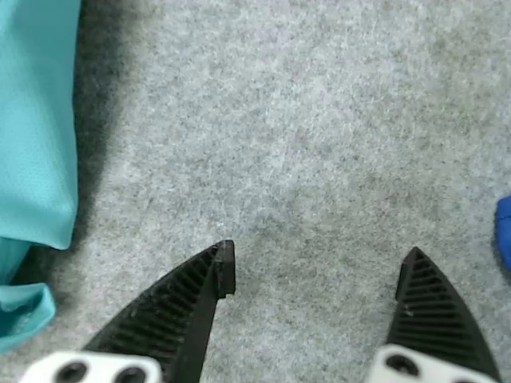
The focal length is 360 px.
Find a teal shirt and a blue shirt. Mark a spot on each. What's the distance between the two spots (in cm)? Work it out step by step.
Teal shirt: pixel (35, 120), depth ≈ 11.3 cm
Blue shirt: pixel (504, 231), depth ≈ 13.8 cm
Offset in the image plane ≈ 16.7 cm
Depth offset = 13.8 − 11.3 = 2.5 cm
Straight-line distance = √(offset in the image plane² + depth offset²) = √(16.7² + 2.5²) = 16.9 cm
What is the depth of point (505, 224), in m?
0.137
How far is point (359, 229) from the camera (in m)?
0.144
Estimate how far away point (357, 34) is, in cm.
14.2
